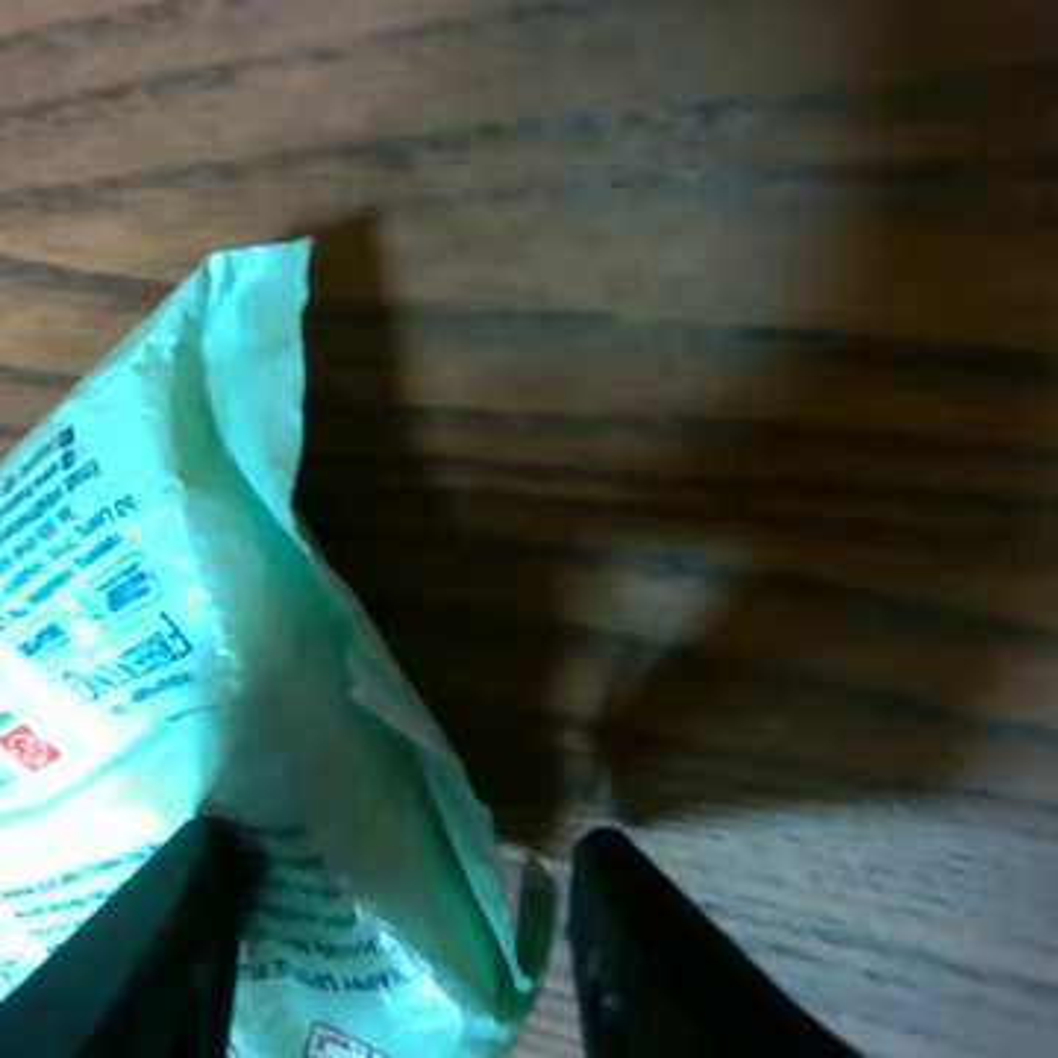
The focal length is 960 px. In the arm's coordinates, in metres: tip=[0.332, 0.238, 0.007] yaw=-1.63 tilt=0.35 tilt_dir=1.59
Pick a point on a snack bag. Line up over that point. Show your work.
Snack bag: pixel (113, 671)
Spot straight below the gripper: (413, 874)
Gap right in the picture ≈ -0.028 m
Gap up in the picture ≈ 0.020 m
Picture right, in the arm's axes = (cos(yaw), sin(yaw)) = (cos(-1.63), sin(-1.63)) = (-0.059, -0.998)
Picture up, in the arm's axes = (-sin(yaw), cos(yaw)) = (0.998, -0.059)
Move = gap right * picture right + gap up * picture up = -0.028 * (-0.059, -0.998) + 0.020 * (0.998, -0.059) = (0.022, 0.027) m
Goal = tip + move = (0.332, 0.238) + (0.022, 0.027) = (0.354, 0.265) m
Distance to move = sqrt(0.022^2 + 0.027^2) = 0.035 m
Lined up to begin with (within 0.02 m)? 0.035 >= 0.02, so no
